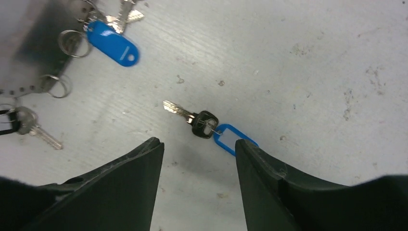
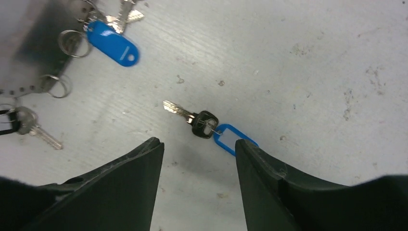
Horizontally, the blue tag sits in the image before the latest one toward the left.
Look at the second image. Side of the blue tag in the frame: left.
